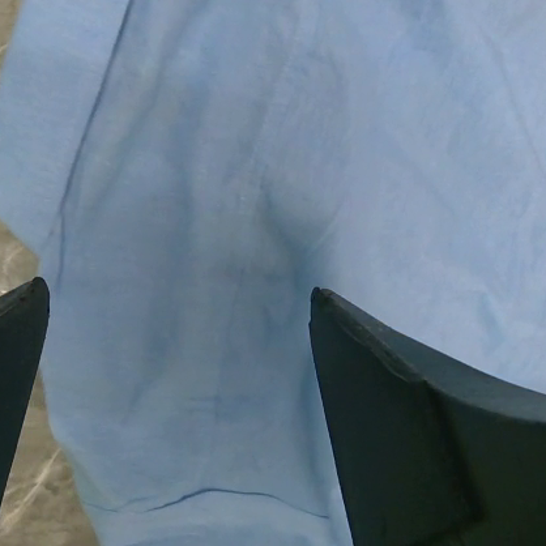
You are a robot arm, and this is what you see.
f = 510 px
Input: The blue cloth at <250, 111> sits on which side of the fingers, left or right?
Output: Right.
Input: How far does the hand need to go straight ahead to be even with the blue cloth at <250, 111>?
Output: Approximately 12cm.
